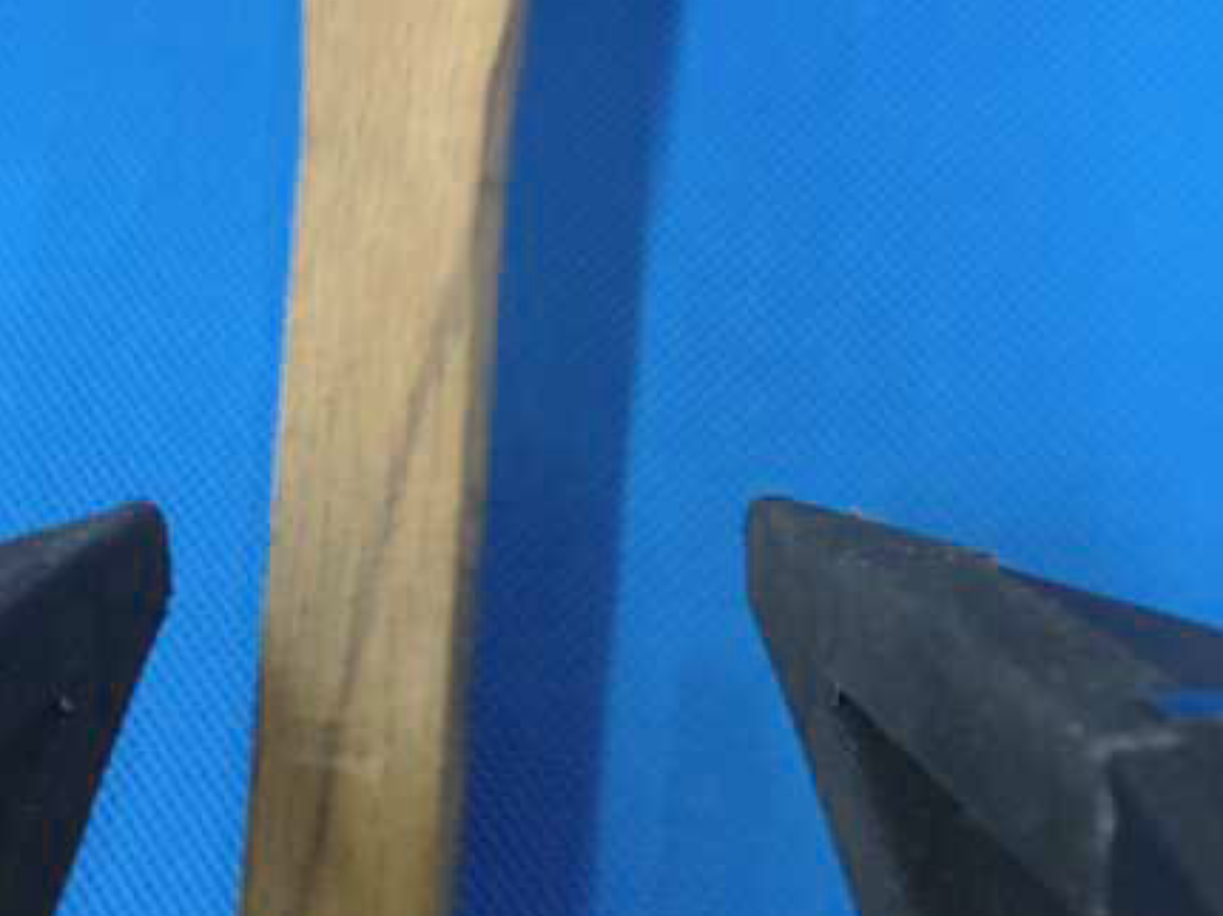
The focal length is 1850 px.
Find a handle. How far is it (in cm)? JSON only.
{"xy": [399, 382], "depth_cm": 18.1}
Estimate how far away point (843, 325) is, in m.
0.19
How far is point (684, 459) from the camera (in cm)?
19.0
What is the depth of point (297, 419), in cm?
18.0
